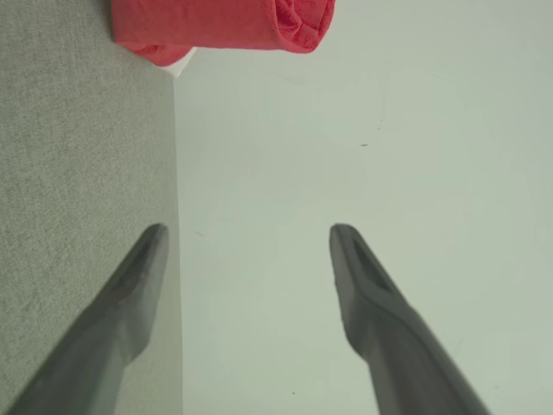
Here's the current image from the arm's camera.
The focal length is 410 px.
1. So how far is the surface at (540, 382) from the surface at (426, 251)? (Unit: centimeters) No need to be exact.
40
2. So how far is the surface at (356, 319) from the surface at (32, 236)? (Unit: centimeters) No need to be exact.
15
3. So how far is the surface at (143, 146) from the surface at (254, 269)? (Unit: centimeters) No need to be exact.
43
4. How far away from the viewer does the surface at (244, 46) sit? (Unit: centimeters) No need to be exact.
21
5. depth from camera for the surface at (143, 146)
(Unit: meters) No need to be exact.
0.29
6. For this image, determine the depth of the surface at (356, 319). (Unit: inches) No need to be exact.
3
